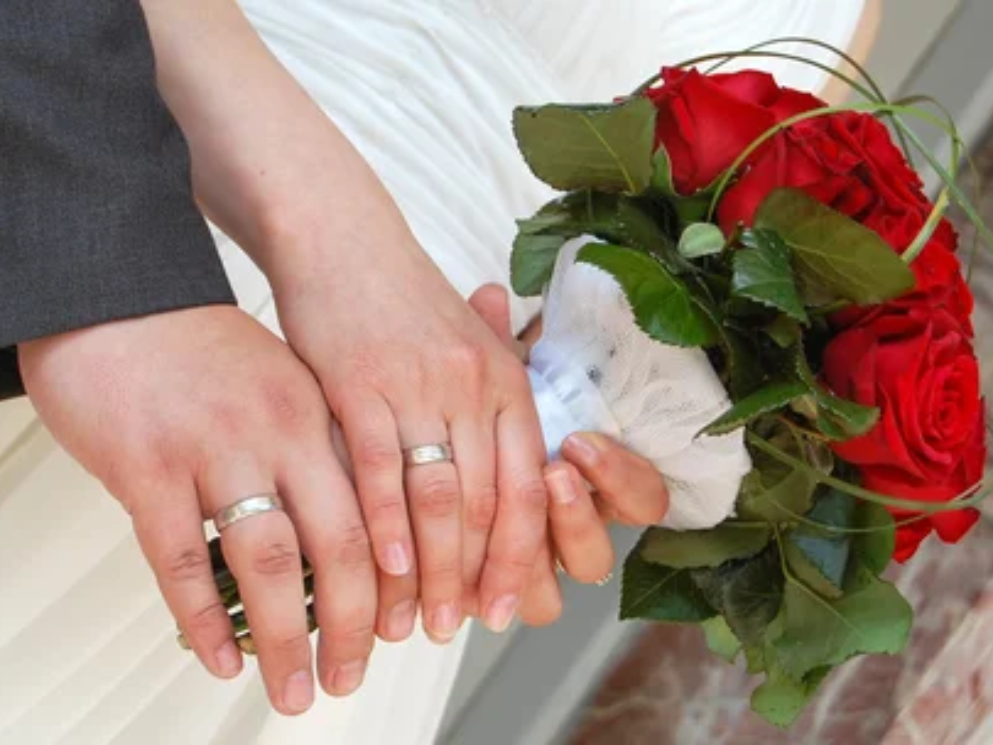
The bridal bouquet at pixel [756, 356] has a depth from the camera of 740 mm.
